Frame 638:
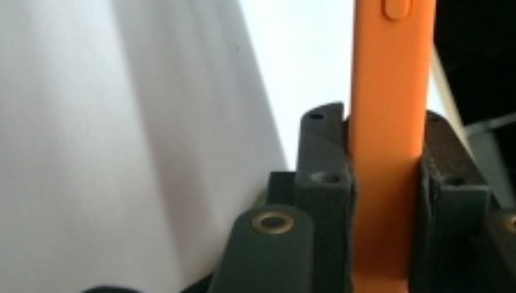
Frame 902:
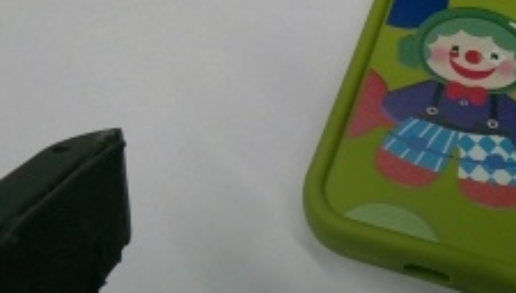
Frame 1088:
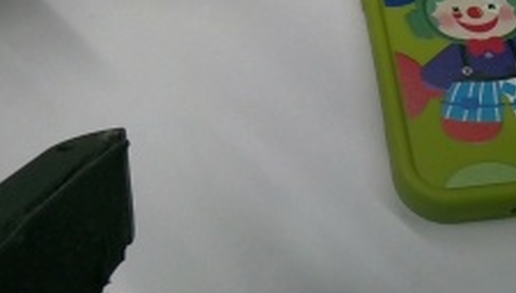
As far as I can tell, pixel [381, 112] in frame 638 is 76 millimeters from the camera.
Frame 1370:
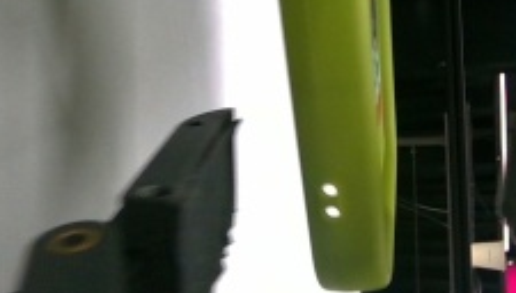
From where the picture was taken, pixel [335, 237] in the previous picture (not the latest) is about 150 millimeters away.
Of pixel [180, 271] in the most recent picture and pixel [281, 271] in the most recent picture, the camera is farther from pixel [281, 271] in the most recent picture.
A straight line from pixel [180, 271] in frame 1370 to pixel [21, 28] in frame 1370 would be 89 millimeters long.
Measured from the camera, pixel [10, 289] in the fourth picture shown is 121 millimeters away.
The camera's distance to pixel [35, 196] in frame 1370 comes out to 136 millimeters.
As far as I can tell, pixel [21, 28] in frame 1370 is 131 millimeters from the camera.
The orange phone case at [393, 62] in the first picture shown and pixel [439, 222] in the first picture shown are 25 millimeters apart.
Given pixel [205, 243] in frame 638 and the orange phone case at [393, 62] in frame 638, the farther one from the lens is pixel [205, 243] in frame 638.
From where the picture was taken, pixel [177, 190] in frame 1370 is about 73 millimeters away.
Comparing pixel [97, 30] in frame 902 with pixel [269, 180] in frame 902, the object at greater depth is pixel [97, 30] in frame 902.
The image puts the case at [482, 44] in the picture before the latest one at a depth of 160 millimeters.
